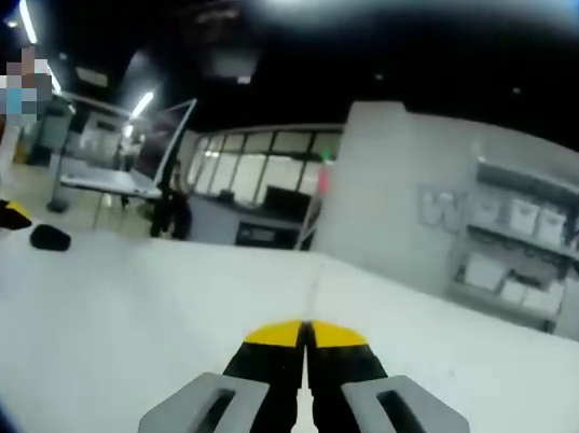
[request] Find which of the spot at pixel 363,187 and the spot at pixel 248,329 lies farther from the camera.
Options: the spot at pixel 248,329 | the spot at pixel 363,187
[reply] the spot at pixel 363,187
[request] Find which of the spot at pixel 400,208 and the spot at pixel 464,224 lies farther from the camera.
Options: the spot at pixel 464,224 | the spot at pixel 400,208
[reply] the spot at pixel 400,208
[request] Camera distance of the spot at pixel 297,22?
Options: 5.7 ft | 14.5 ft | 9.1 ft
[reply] 5.7 ft
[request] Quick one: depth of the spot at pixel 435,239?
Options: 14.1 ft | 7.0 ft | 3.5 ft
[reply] 7.0 ft
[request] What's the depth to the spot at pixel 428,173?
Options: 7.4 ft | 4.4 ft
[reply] 7.4 ft
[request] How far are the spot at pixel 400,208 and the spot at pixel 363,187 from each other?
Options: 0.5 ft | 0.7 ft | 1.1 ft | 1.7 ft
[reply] 1.7 ft
